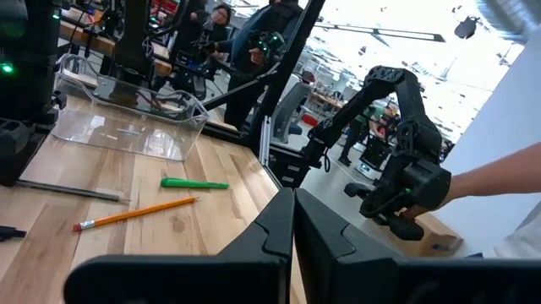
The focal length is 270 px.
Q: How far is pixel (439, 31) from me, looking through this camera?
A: Depth: 379.9 cm.
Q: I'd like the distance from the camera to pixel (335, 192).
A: I'd estimate 357.2 cm.
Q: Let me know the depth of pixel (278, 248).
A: It's roughly 6.1 cm from the lens.
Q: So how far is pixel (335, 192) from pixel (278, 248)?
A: It comes to 363.7 cm.
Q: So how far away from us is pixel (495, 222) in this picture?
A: Pixel (495, 222) sits about 264.7 cm away.
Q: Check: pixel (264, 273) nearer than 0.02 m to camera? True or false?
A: False
